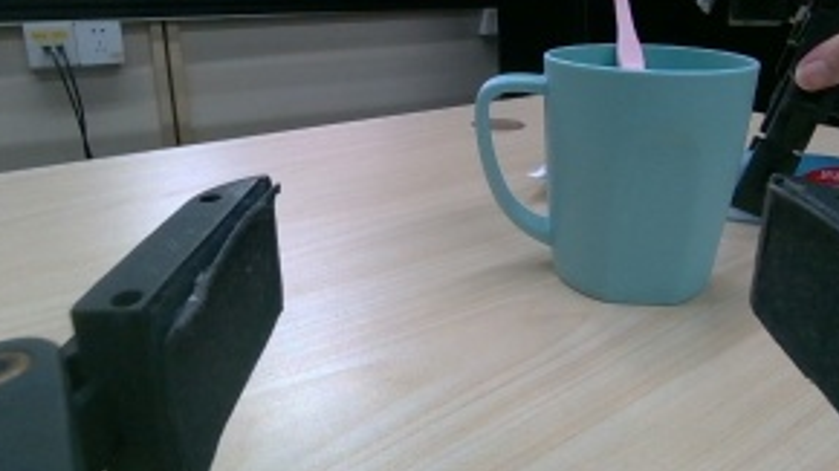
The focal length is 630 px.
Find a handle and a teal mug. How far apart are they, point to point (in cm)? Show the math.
Handle: pixel (501, 85), depth: about 27.1 cm
Teal mug: pixel (646, 128), depth: about 23.4 cm
Offset across the image: about 5.5 cm
Depth offset = 27.1 - 23.4 = 3.7 cm
Straight-line distance = sqrt(offset across the image^2 + depth offset^2) = sqrt(5.5^2 + 3.7^2) = 6.6 cm
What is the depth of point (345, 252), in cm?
31.4
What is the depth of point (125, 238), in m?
0.33
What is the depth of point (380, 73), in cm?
170.7
